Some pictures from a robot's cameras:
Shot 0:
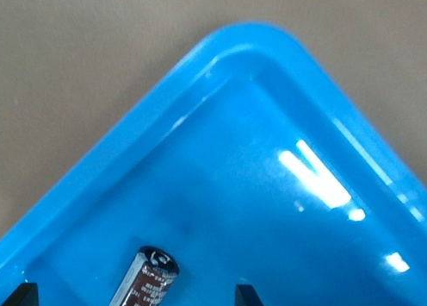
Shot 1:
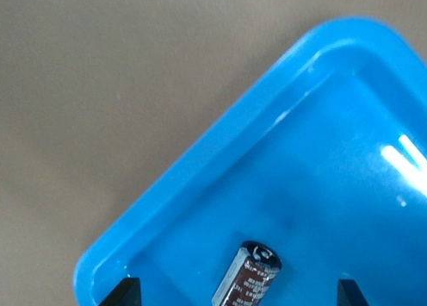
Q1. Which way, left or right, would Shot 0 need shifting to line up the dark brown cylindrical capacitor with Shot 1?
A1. right

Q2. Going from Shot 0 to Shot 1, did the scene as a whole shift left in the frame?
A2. no

